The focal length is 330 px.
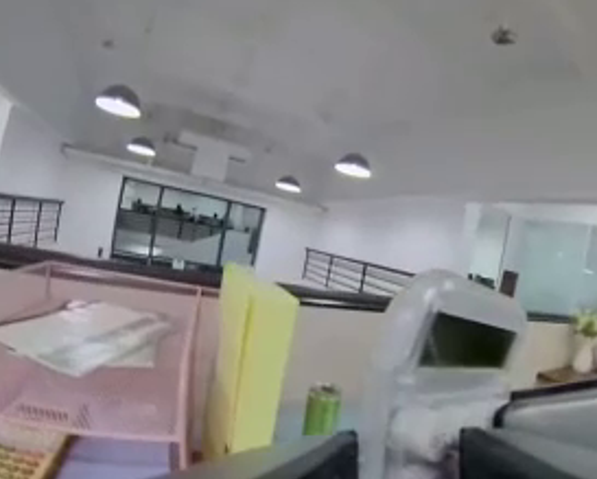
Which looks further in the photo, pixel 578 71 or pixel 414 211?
pixel 414 211

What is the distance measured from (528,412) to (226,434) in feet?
0.873

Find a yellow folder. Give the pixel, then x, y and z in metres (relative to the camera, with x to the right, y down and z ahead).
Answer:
[254,353], at (-0.040, 0.095, 0.277)

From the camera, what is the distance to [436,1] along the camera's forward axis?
8.537ft

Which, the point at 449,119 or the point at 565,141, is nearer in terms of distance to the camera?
the point at 565,141

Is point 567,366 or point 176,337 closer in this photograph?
point 176,337

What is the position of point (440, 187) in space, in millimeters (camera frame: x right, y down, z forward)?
(1910, -761, 4223)

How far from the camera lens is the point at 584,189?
249.1 centimetres

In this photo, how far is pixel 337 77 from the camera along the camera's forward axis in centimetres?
436.9

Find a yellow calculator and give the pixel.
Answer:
(12, 460)

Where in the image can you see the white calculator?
[429,375]

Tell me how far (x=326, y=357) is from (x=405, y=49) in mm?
3799

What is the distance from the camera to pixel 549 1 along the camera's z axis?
1914 mm

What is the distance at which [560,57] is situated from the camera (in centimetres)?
254.4

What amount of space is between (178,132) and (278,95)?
2.135 metres

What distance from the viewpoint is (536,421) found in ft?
0.335

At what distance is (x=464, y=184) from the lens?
12.694ft

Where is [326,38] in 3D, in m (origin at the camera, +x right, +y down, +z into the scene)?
(0.225, -2.366, 3.644)

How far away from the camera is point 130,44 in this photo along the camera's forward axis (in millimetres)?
4052

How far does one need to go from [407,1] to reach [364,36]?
746 mm
